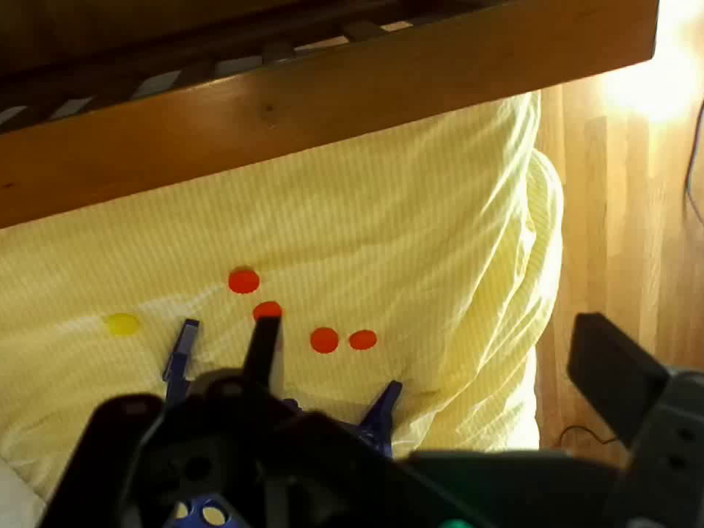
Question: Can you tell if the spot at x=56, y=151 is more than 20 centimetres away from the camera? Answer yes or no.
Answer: yes

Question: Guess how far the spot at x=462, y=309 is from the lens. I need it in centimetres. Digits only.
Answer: 58.5

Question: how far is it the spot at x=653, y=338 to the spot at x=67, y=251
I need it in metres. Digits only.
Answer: 1.897

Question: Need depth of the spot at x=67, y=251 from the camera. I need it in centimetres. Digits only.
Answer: 51.1

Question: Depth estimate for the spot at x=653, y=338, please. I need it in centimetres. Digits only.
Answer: 187.0

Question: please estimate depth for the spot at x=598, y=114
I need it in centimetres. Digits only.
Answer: 143.6

